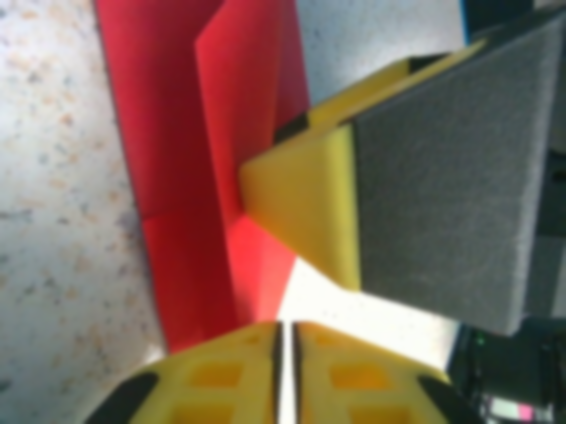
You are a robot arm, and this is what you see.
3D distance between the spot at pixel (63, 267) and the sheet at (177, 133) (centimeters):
4.3
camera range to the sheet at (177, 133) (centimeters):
9.2
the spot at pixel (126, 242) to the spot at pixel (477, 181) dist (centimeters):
8.3
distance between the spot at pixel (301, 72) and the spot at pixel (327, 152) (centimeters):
10.5
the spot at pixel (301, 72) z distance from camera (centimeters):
15.5
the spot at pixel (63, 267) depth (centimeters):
7.9
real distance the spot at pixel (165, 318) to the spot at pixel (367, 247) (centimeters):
6.1
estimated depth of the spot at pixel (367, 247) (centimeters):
6.9
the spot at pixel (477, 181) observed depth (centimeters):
6.0
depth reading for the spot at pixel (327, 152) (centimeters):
6.4
